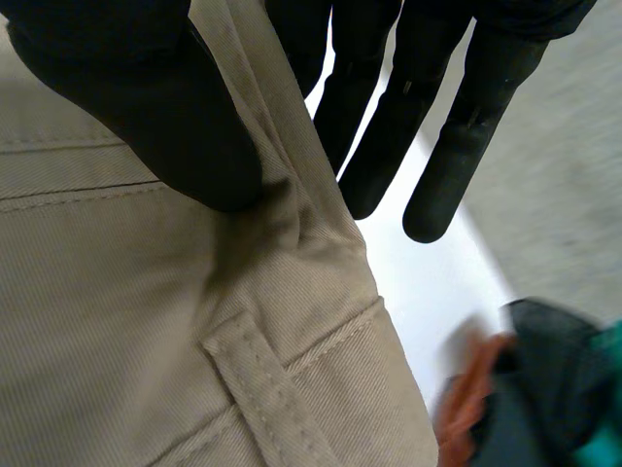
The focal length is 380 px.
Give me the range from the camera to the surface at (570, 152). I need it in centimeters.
51.4 cm.
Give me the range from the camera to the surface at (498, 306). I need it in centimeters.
52.8 cm.
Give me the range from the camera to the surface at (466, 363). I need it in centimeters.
36.6 cm.
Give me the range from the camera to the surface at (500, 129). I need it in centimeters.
55.7 cm.
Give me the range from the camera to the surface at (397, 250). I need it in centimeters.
37.8 cm.
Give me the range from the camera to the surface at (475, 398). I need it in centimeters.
29.2 cm.
